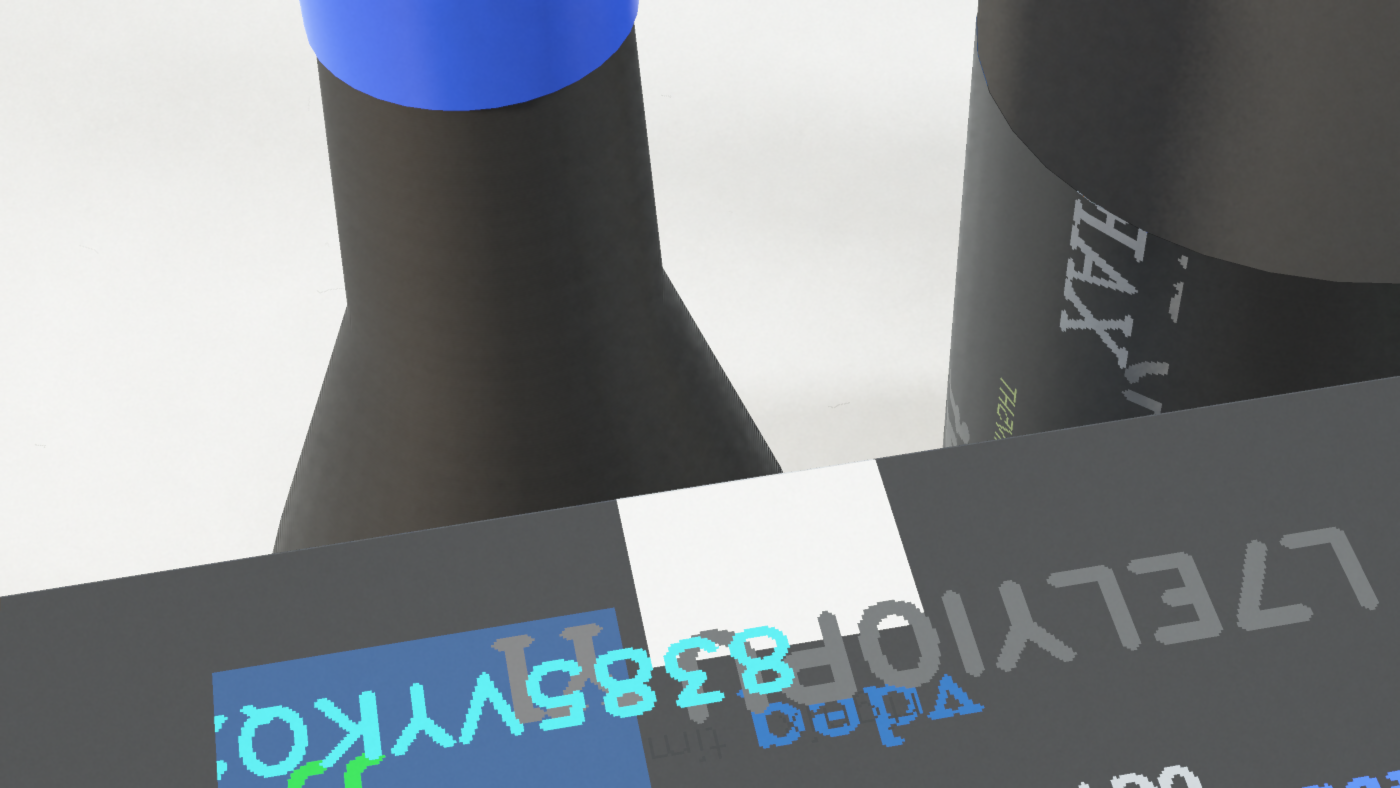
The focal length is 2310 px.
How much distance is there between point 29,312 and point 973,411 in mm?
243

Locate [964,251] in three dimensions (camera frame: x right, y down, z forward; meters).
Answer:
(0.036, -0.019, 0.316)

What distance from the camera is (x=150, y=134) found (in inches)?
20.70

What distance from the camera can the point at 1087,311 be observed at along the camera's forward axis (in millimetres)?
285

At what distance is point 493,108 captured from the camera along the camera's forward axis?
0.197 meters

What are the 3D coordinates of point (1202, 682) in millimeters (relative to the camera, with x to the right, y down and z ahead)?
(33, 19, 153)

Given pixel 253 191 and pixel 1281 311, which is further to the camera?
pixel 253 191

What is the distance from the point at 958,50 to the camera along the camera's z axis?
21.23 inches

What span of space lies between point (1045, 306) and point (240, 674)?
159mm

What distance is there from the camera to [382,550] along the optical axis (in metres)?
0.162

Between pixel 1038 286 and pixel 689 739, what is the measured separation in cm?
15.2

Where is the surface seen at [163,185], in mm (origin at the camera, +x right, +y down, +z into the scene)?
(-119, -46, 514)

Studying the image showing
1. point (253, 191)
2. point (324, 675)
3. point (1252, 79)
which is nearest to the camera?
point (324, 675)

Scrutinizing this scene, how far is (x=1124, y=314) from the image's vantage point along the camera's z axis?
281mm

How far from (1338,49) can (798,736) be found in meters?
0.123

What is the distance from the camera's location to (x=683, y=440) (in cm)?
23.4

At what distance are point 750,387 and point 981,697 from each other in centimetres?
31.6

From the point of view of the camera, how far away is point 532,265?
0.210 meters

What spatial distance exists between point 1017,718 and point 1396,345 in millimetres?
136

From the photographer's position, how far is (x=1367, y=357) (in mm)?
272

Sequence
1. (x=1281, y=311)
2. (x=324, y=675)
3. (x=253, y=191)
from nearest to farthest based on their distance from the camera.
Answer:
1. (x=324, y=675)
2. (x=1281, y=311)
3. (x=253, y=191)
